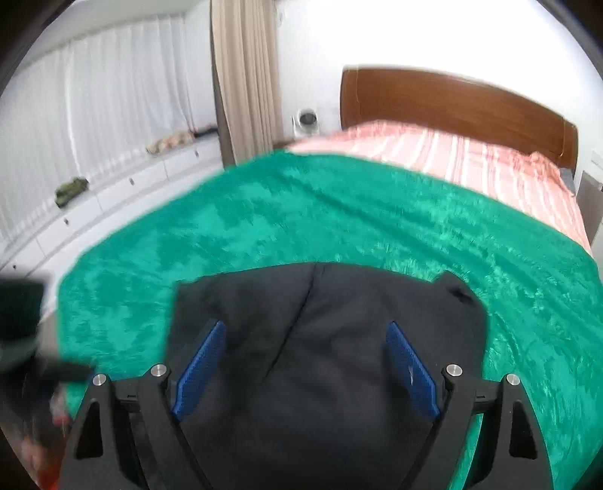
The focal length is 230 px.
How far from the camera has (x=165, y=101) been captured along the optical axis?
156.9cm

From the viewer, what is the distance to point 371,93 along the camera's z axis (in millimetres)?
1401

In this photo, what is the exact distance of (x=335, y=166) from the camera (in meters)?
0.925

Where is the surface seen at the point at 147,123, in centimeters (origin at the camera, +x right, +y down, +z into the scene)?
(-147.1, -126.2, 153.9)

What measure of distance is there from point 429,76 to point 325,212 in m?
1.451

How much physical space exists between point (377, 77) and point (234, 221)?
1.593 metres

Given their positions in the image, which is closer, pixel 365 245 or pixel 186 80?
pixel 365 245

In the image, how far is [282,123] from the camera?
2198mm

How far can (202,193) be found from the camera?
0.830 m

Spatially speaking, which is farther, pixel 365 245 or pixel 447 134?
pixel 447 134

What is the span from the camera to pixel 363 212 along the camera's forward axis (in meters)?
0.615

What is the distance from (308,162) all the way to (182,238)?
64.0 cm

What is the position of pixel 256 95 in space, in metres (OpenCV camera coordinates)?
(-0.456, -1.537, 1.791)

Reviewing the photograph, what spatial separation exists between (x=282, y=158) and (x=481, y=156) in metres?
1.136

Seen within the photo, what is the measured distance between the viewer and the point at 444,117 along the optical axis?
116.4cm

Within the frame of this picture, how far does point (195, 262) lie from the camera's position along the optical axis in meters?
0.520

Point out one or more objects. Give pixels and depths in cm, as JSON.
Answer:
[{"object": "pink striped sheet", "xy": [471, 161], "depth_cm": 96.3}, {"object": "low white cabinet", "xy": [113, 196], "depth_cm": 141.8}, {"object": "wooden headboard", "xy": [452, 101], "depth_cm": 106.8}, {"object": "green blanket", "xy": [339, 210], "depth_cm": 64.0}]

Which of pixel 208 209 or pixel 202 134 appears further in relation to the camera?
pixel 202 134
